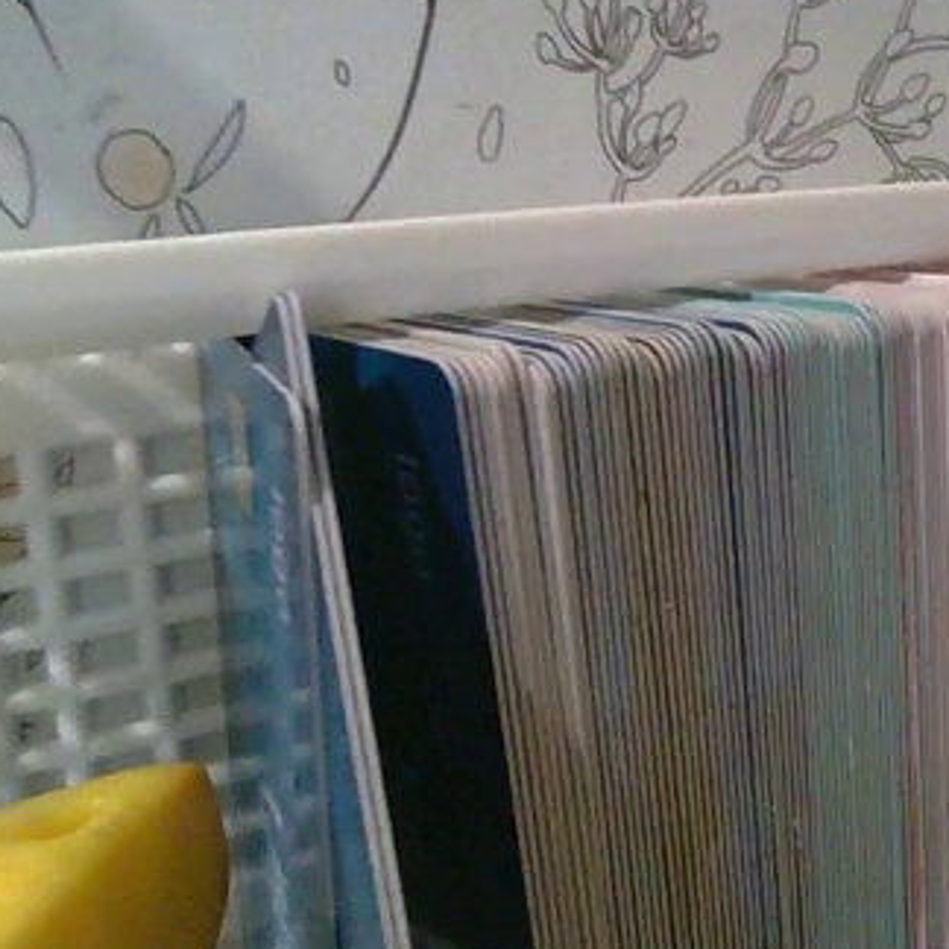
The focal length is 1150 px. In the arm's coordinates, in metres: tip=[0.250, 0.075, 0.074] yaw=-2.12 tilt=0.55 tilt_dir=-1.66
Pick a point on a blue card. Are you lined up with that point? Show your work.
Blue card: pixel (391, 704)
Going straight down, the gripper lands at: (616, 770)
Error right in the picture ≈ -0.017 m
Error up in the picture ≈ 0.006 m
Picture right, in the arm's axes = (cos(yaw), sin(yaw)) = (cos(-2.12), sin(-2.12)) = (-0.522, -0.853)
Picture up, in the arm's axes = (-sin(yaw), cos(yaw)) = (0.853, -0.522)
Move = error right × picture right + error up × picture up = -0.017 × (-0.522, -0.853) + 0.006 × (0.853, -0.522) = (0.014, 0.011) m
Target = tip + move = (0.250, 0.075) + (0.014, 0.011) = (0.264, 0.086) m
Distance to move = √(0.014² + 0.011²) = 0.018 m
Lined up (within 0.02 m)? 0.018 < 0.02, so yes
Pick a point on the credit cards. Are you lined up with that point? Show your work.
Credit cards: pixel (874, 645)
Going straight down, the gripper lands at: (616, 770)
Error right in the picture ≈ 0.028 m
Error up in the picture ≈ 0.006 m
Picture right, in the arm's axes = (cos(yaw), sin(yaw)) = (cos(-2.12), sin(-2.12)) = (-0.522, -0.853)
Picture up, in the arm's axes = (-sin(yaw), cos(yaw)) = (0.853, -0.522)
Move = error right × picture right + error up × picture up = 0.028 × (-0.522, -0.853) + 0.006 × (0.853, -0.522) = (-0.009, -0.027) m
Target = tip + move = (0.250, 0.075) + (-0.009, -0.027) = (0.241, 0.048) m
Distance to move = √((-0.009)² + (-0.027)²) = 0.028 m
Lined up (within 0.02 m)? 0.028 ≥ 0.02, so no
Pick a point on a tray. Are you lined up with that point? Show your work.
Tray: pixel (581, 250)
Going straight down, the gripper lands at: (616, 770)
Error right in the picture ≈ 0.005 m (measured parallel to the ground, though from here the point appears left of the landing spot)
Error up in the picture ≈ 0.044 m
Picture right, in the arm's axes = (cos(yaw), sin(yaw)) = (cos(-2.12), sin(-2.12)) = (-0.522, -0.853)
Picture up, in the arm's axes = (-sin(yaw), cos(yaw)) = (0.853, -0.522)
Move = error right × picture right + error up × picture up = 0.005 × (-0.522, -0.853) + 0.044 × (0.853, -0.522) = (0.035, -0.027) m
Target = tip + move = (0.250, 0.075) + (0.035, -0.027) = (0.285, 0.048) m
Distance to move = √(0.035² + (-0.027)²) = 0.044 m
Lined up (within 0.02 m)? 0.044 ≥ 0.02, so no
